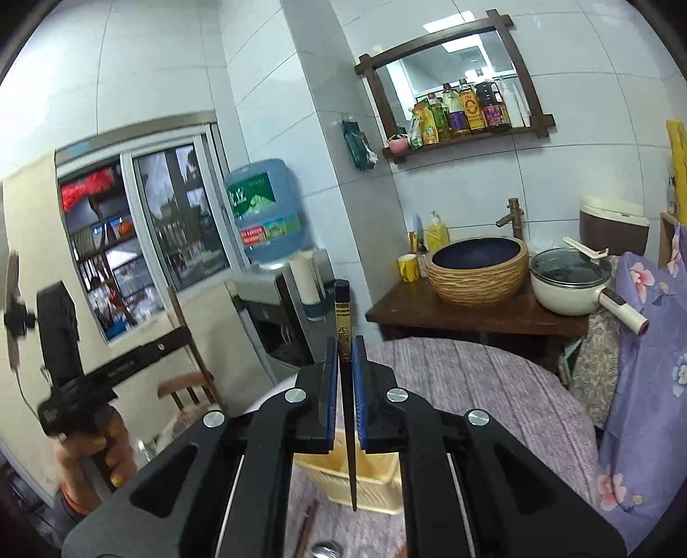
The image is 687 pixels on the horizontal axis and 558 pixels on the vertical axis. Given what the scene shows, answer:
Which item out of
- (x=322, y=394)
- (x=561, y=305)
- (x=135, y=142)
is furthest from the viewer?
(x=135, y=142)

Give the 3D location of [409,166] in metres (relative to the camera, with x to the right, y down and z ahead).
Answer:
(0.299, -0.507, 1.110)

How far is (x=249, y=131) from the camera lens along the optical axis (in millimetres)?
1072

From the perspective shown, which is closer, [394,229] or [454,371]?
[454,371]

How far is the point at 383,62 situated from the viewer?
0.895 m

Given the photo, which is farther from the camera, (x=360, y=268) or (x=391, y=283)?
(x=391, y=283)

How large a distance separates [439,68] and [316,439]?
1.255 metres

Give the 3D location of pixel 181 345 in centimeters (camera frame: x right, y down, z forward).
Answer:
(-15.4, 6.5, 21.0)

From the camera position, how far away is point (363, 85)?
1.030 metres

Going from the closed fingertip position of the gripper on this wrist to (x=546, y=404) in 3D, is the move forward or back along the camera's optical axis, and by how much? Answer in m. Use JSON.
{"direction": "forward", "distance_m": 0.230}

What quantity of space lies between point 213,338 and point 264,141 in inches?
35.37

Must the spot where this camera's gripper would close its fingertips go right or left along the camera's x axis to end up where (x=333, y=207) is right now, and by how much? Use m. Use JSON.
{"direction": "left", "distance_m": 0.043}

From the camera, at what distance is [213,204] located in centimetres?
105.8

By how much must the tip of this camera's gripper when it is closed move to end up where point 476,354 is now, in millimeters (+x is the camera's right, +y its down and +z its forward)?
(331, 158, 458)

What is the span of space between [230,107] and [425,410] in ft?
4.777

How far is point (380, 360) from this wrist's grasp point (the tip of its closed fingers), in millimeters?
603

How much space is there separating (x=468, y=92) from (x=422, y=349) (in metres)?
0.932

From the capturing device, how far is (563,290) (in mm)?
509

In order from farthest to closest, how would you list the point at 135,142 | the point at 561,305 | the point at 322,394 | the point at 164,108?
the point at 164,108, the point at 135,142, the point at 561,305, the point at 322,394

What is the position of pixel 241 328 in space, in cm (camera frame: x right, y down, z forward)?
(-47.2, 23.5, 113.4)

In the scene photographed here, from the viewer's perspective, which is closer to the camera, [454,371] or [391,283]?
[454,371]

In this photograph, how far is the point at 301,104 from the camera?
83.9 centimetres

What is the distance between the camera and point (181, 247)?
1.007m

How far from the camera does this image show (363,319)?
1.121 metres

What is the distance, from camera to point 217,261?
3.673 ft

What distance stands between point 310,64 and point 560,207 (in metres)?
1.141

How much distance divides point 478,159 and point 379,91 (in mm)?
545
